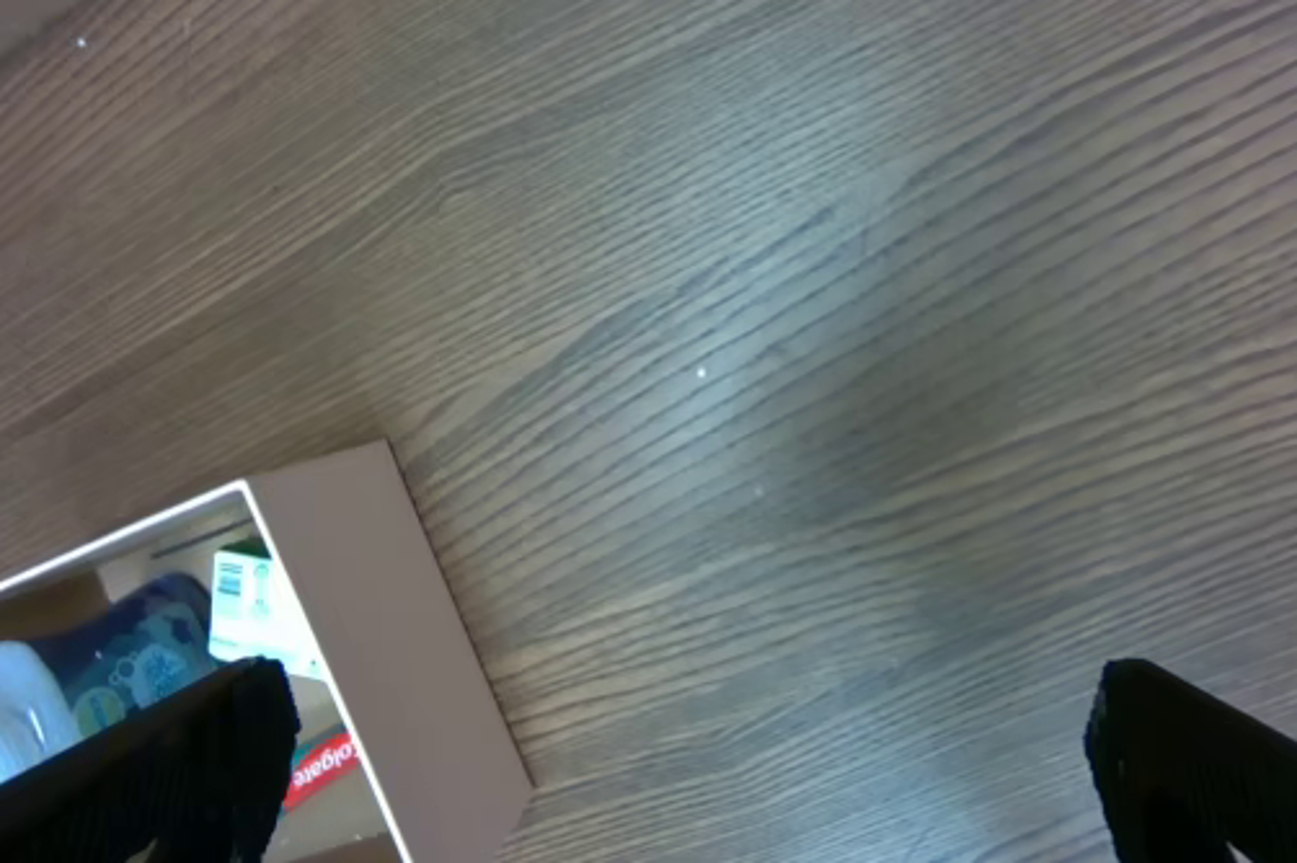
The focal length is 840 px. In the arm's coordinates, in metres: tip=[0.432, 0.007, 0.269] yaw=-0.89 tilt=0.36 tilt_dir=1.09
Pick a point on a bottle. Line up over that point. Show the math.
Bottle: pixel (47, 688)
Where the gripper would land: (777, 417)
Error right in the picture ≈ -0.282 m
Error up in the picture ≈ -0.106 m
Picture right, in the arm's axes = (cos(yaw), sin(yaw)) = (cos(-0.89), sin(-0.89)) = (0.629, -0.777)
Picture up, in the arm's axes = (-sin(yaw), cos(yaw)) = (0.777, 0.629)
Move = error right × picture right + error up × picture up = -0.282 × (0.629, -0.777) + (-0.106) × (0.777, 0.629) = (-0.260, 0.152) m
Goal = tip + move = (0.432, 0.007) + (-0.260, 0.152) = (0.172, 0.159) m
Distance to move = √((-0.260)² + 0.152²) = 0.301 m
Lined up already (within 0.02 m)? 0.301 ≥ 0.02, so no
